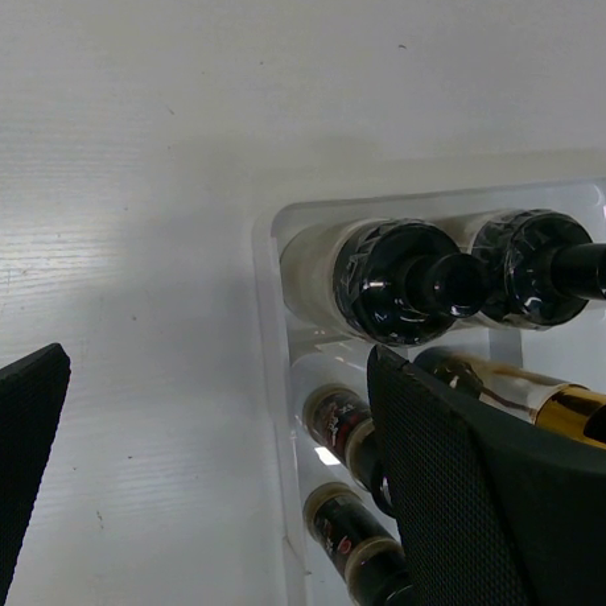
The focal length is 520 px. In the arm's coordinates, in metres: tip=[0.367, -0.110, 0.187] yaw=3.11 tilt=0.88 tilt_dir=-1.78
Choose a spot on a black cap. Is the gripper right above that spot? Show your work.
Black cap: pixel (597, 269)
Spot straight below the gripper: (166, 315)
Error right in the image ≈ 0.163 m
Error up in the image ≈ 0.026 m
Image right, in the arm's axes = (cos(yaw), sin(yaw)) = (cos(3.11), sin(3.11)) = (-1.000, 0.032)
Image up, in the arm's axes = (-sin(yaw), cos(yaw)) = (-0.032, -1.000)
Move = error right · image right + error up · image up = 0.163 · (-1.000, 0.032) + 0.026 · (-0.032, -1.000) = (-0.164, -0.021) m
Target = tip + move = (0.367, -0.110) + (-0.164, -0.021) = (0.203, -0.131) m
Length of the move = √((-0.164)² + (-0.021)²) = 0.165 m
Lined up (within 0.02 m)? 0.165 ≥ 0.02, so no
